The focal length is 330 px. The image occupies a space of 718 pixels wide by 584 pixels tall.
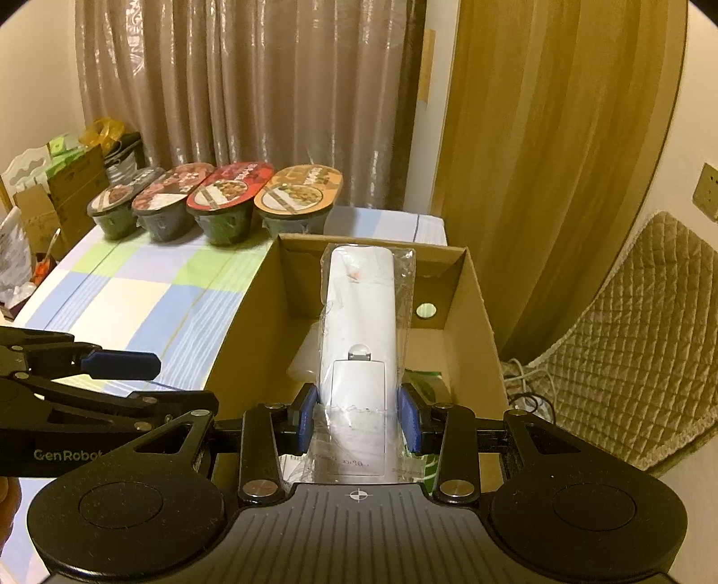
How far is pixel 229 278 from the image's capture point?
49.9 centimetres

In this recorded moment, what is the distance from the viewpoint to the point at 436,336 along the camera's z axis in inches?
16.89

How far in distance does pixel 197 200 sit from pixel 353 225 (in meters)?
0.29

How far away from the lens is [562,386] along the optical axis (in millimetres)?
708

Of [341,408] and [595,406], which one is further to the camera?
[595,406]

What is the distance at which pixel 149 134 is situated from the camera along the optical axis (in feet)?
4.22

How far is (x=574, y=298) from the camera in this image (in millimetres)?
753

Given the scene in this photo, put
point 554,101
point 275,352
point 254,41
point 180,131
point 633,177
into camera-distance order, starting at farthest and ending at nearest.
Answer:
point 180,131, point 254,41, point 633,177, point 554,101, point 275,352

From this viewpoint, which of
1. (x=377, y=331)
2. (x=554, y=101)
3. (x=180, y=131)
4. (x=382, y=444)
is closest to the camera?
(x=382, y=444)

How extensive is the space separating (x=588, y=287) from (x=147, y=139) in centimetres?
192.2

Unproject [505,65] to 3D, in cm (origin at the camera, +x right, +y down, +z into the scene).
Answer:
(25.8, -42.3, 42.6)

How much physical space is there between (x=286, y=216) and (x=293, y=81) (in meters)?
1.13

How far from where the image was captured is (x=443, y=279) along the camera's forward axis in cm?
37.8

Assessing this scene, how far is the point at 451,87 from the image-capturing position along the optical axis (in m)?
0.48

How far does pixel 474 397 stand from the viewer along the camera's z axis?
28.4 cm

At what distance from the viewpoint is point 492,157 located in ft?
1.81

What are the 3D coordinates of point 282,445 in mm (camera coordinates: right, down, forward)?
(-22, 40, 93)

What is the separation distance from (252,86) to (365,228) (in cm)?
112.2

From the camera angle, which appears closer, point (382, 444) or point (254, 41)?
point (382, 444)

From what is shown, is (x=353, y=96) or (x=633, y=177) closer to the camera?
(x=633, y=177)

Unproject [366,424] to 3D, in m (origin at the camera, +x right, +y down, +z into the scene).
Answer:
(0.004, 0.045, 0.131)

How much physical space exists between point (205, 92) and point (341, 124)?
2.100ft

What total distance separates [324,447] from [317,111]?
1.46 m
